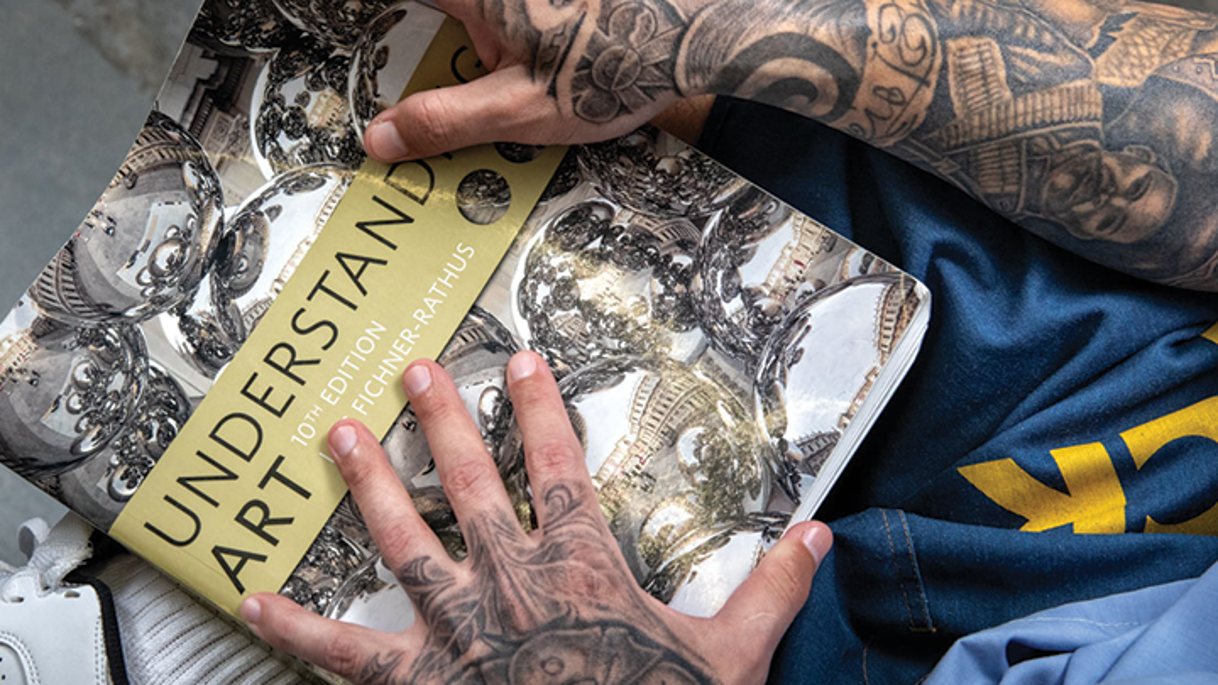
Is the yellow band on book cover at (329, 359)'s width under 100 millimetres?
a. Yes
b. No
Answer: a
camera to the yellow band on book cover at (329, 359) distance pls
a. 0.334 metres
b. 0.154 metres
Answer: a
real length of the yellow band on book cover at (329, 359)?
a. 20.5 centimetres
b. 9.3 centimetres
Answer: a
